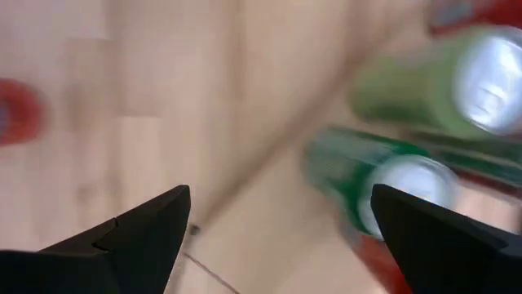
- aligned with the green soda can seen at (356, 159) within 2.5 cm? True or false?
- False.
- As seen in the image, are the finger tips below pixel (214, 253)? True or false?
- False.
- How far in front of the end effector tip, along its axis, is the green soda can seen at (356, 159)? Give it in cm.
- Around 6 cm to go.
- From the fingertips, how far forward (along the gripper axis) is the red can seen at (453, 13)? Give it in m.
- Around 0.15 m to go.
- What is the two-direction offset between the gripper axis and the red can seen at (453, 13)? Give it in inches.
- Move 6 in right and 3 in up.
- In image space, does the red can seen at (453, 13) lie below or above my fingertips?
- In the picture, the red can seen at (453, 13) is above the fingertips.
